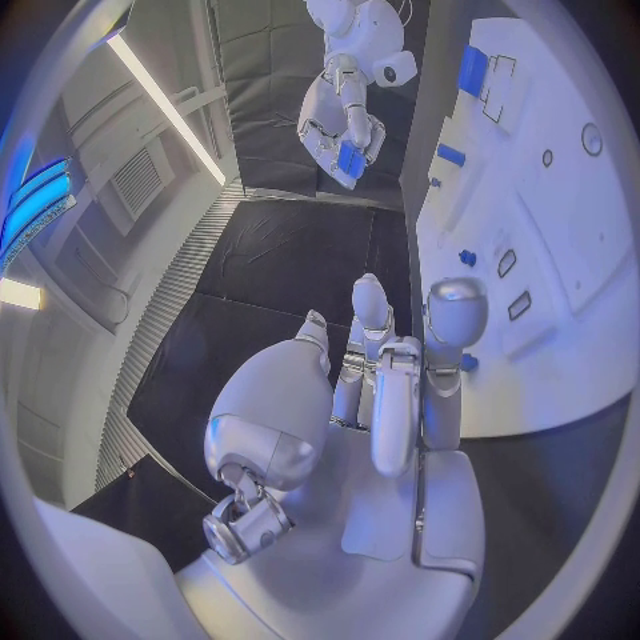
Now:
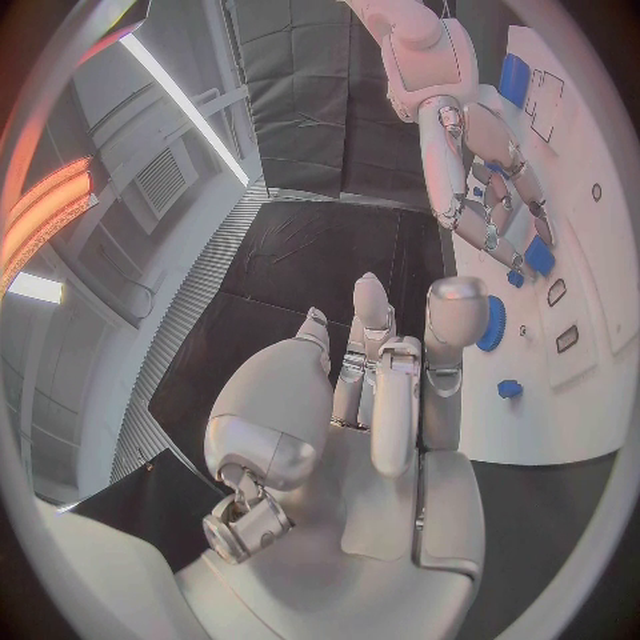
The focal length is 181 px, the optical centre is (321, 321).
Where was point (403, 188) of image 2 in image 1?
[377, 187]
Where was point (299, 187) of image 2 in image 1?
[275, 186]
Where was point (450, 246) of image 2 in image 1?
[414, 238]
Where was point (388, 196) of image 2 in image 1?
[363, 195]
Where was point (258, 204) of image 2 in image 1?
[234, 204]
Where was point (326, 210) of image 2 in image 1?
[301, 208]
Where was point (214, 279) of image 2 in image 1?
[189, 280]
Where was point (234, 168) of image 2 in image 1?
[210, 168]
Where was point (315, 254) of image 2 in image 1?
[290, 252]
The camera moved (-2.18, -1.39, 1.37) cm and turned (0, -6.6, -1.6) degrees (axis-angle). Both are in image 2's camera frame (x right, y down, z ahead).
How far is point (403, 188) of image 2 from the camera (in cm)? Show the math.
Same point in image 1: (377, 187)
Lens distortion: too large to triangulate
Depth: about 113.9 cm
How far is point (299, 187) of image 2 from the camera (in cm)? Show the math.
Same point in image 1: (275, 186)
Lens distortion: too large to triangulate
Depth: about 131.6 cm
